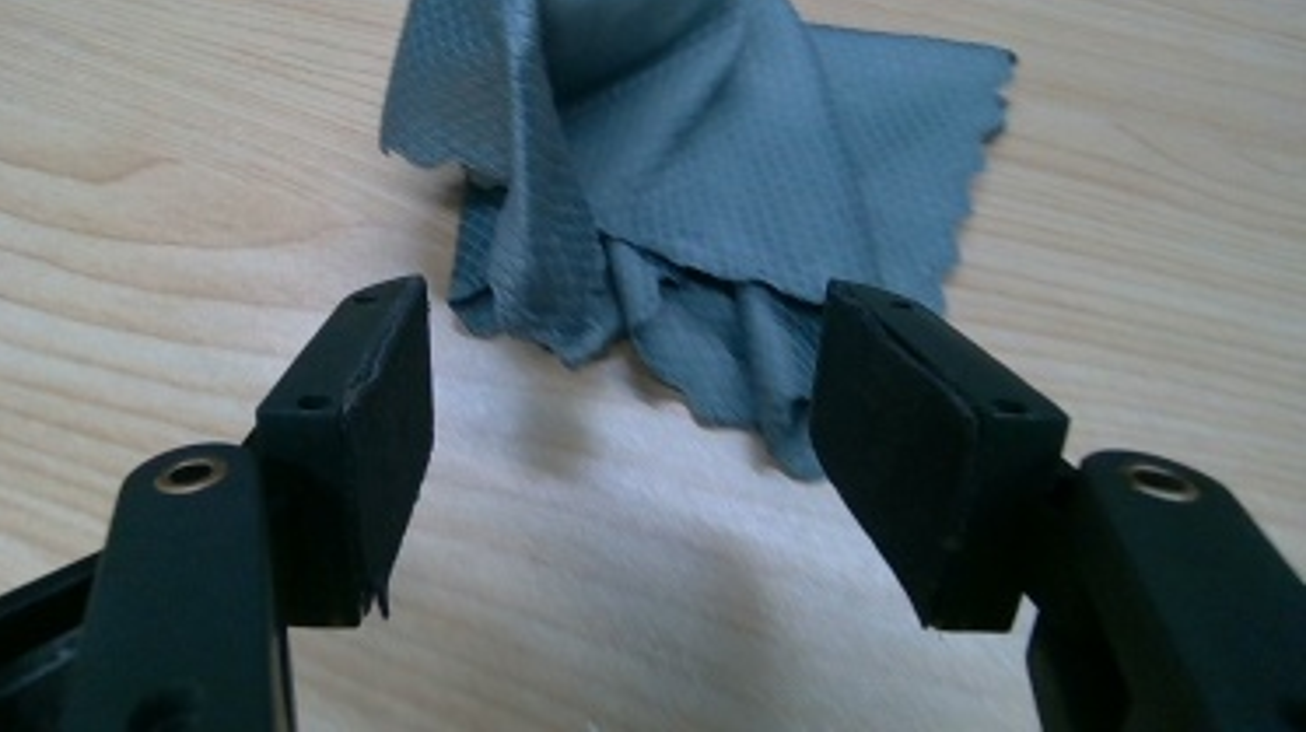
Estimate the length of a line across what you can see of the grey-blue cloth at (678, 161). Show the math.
Physical size: about 11.4 cm
Endpoints: (405, 39), (939, 279)
Size in pixels = sqrt((939 - 405)^2 + (279 - 39)^2) = 585 px
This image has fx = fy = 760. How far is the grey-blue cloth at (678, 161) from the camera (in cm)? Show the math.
Depth = focal length * physical size / size in pixels = 760 * 11.4 / 585 = 14.8 cm
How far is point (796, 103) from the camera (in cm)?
15.7
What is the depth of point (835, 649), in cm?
11.7
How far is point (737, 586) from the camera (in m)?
0.123
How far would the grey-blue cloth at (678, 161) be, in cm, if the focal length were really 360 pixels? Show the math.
Depth = focal length * physical size / size in pixels = 360 * 11.4 / 585 = 7.0 cm
